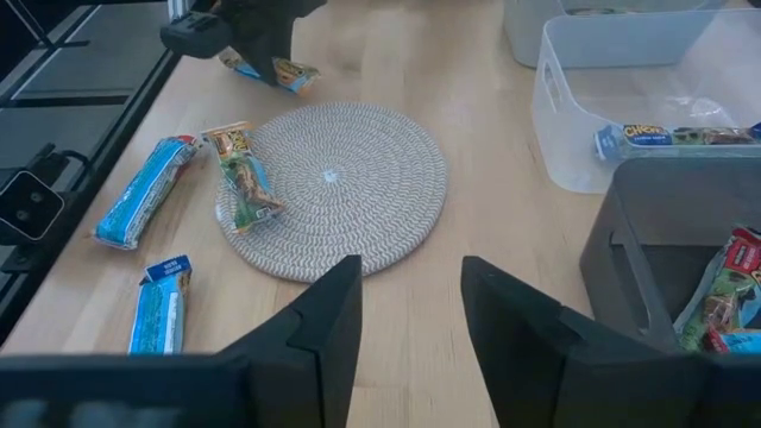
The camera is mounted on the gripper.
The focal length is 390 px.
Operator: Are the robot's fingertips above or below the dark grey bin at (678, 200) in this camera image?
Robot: In the camera image, the robot's fingertips are below the dark grey bin at (678, 200).
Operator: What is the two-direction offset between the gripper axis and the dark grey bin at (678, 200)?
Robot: It's 18.1 centimeters right and 2.2 centimeters down.
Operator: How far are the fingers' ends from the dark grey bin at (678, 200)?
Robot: 22.9 centimeters in a straight line.
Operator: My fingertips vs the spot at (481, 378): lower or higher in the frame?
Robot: In the frame, the fingertips appear higher than the spot at (481, 378).
